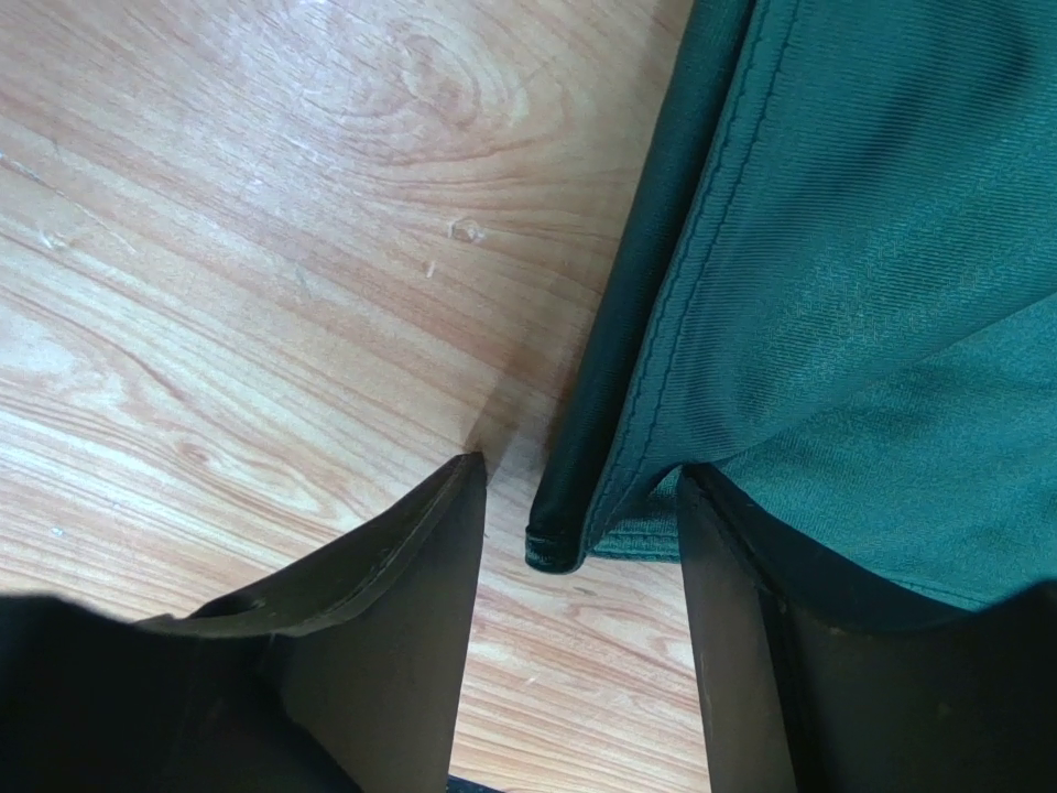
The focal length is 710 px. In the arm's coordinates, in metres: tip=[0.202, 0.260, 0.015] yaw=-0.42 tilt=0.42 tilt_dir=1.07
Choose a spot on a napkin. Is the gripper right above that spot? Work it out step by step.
Napkin: at (961, 248)
Going straight down, the gripper lands at: (578, 475)
Gap right in the picture ≈ 0.068 m
Gap up in the picture ≈ 0.048 m
Picture right, in the arm's axes = (cos(yaw), sin(yaw)) = (cos(-0.42), sin(-0.42)) = (0.913, -0.408)
Picture up, in the arm's axes = (-sin(yaw), cos(yaw)) = (0.408, 0.913)
Move = gap right × picture right + gap up × picture up = 0.068 × (0.913, -0.408) + 0.048 × (0.408, 0.913) = (0.082, 0.016) m
New position = tip + move = (0.202, 0.260) + (0.082, 0.016) = (0.284, 0.276) m
Distance to move = √(0.082² + 0.016²) = 0.084 m
Lined up (within 0.02 m)? 0.084 ≥ 0.02, so no
